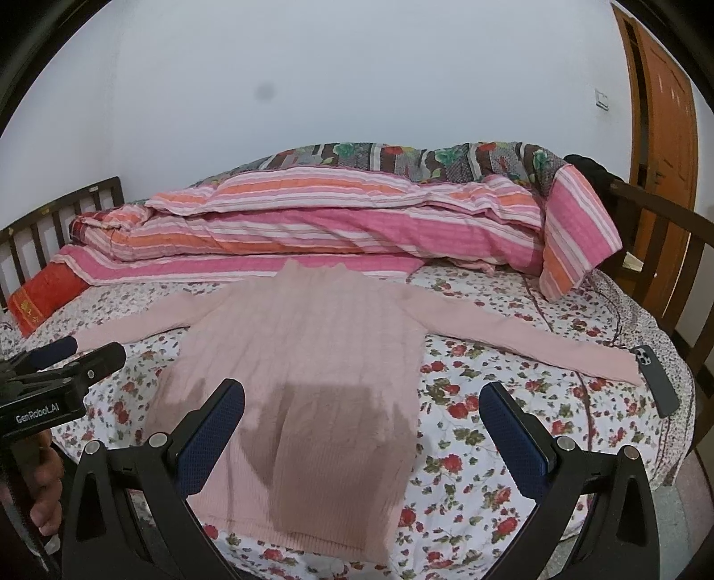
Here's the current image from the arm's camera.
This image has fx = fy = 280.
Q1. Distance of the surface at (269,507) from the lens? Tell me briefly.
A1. Maybe 19.3 centimeters.

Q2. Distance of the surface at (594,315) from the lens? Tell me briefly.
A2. Maybe 42.0 centimeters.

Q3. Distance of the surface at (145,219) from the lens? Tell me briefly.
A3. Maybe 62.7 centimeters.

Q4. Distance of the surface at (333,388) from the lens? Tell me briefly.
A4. Maybe 30.1 centimeters.

